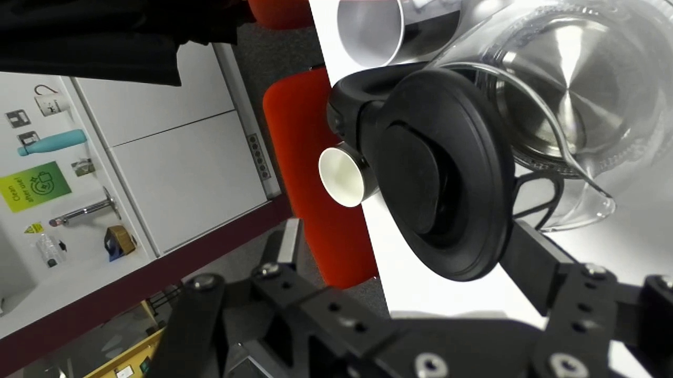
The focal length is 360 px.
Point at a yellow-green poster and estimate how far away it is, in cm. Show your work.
Location: (36, 187)
Opposite edges: (27, 169), (39, 204)
Size in the image = √((39 − 27)² + (204 − 169)²) = 37 px
True size ≈ 19.8 cm
Distance = focal length × true size ÷ size in the image = 360 × 19.8 ÷ 37 = 192.6 cm
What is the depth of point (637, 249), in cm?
34.3
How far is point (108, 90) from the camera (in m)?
1.692
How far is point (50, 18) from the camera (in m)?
0.714
